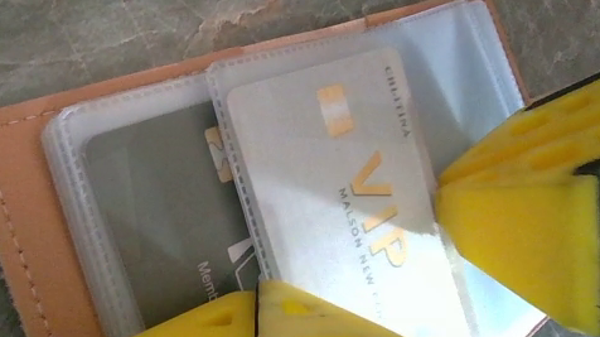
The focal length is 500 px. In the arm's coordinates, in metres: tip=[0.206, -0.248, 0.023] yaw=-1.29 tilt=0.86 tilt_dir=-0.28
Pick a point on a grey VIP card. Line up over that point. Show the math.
Grey VIP card: at (168, 202)
Going straight down, the gripper lands at: (230, 304)
Offset right in the picture ≈ -0.018 m
Offset up in the picture ≈ 0.020 m
Picture right, in the arm's axes = (cos(yaw), sin(yaw)) = (cos(-1.29), sin(-1.29)) = (0.277, -0.961)
Picture up, in the arm's axes = (-sin(yaw), cos(yaw)) = (0.961, 0.277)
Move = offset right × picture right + offset up × picture up = -0.018 × (0.277, -0.961) + 0.020 × (0.961, 0.277) = (0.014, 0.023) m
Goal = tip + move = (0.206, -0.248) + (0.014, 0.023) = (0.220, -0.225) m
Length of the move = √(0.014² + 0.023²) = 0.027 m
Lined up before moving (within 0.02 m)? 0.027 ≥ 0.02, so no
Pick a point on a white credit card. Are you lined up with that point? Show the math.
White credit card: at (333, 157)
Going straight down, the gripper lands at: (230, 304)
Offset right in the picture ≈ 0.016 m
Offset up in the picture ≈ 0.031 m
Picture right, in the arm's axes = (cos(yaw), sin(yaw)) = (cos(-1.29), sin(-1.29)) = (0.277, -0.961)
Picture up, in the arm's axes = (-sin(yaw), cos(yaw)) = (0.961, 0.277)
Move = offset right × picture right + offset up × picture up = 0.016 × (0.277, -0.961) + 0.031 × (0.961, 0.277) = (0.034, -0.007) m
Goal = tip + move = (0.206, -0.248) + (0.034, -0.007) = (0.240, -0.255) m
Length of the move = √(0.034² + (-0.007)²) = 0.035 m
Lined up (within 0.02 m)? 0.035 ≥ 0.02, so no
